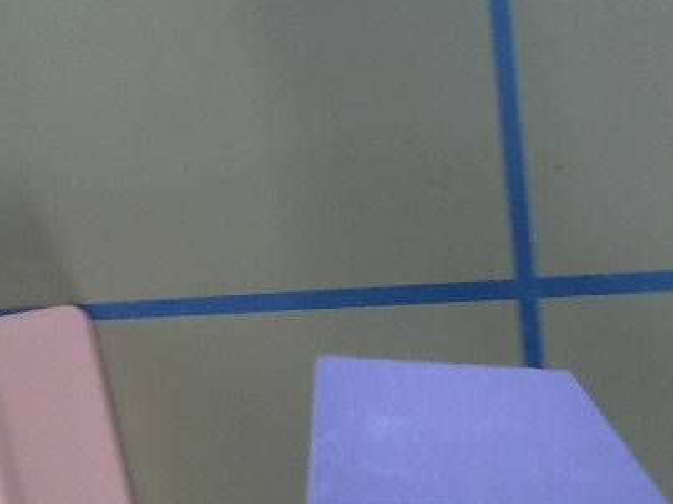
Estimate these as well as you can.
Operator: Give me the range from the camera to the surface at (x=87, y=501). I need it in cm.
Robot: 42.8 cm
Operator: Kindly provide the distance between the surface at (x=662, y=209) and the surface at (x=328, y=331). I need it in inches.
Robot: 7.0 in
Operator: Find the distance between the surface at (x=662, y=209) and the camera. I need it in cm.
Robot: 35.2 cm
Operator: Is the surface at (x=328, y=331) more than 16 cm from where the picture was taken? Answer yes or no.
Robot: Yes
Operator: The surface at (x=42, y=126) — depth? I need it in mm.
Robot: 450 mm
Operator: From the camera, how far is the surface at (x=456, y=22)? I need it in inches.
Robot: 14.6 in
